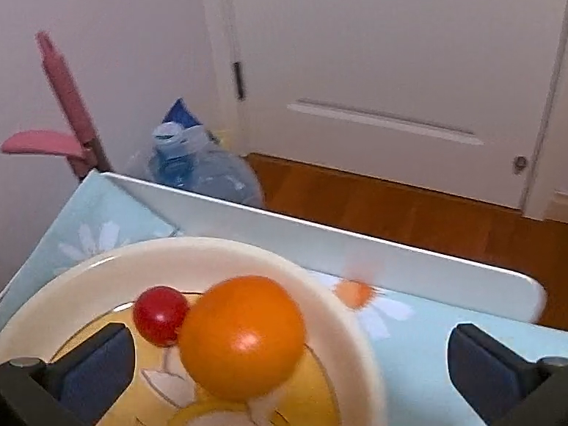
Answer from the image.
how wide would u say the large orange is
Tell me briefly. Close to 5.8 centimeters.
